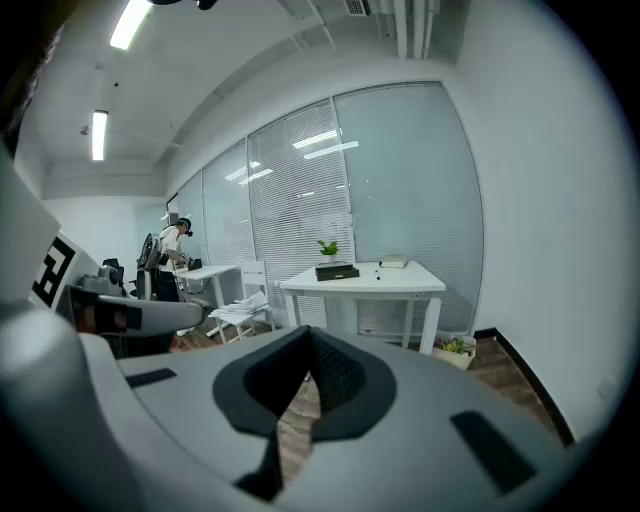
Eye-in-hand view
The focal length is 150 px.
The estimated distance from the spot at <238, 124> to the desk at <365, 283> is 2.4 meters.
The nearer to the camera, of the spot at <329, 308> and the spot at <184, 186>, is the spot at <329, 308>.
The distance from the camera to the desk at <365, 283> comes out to 0.7 meters.
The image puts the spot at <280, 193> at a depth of 1.5 meters.
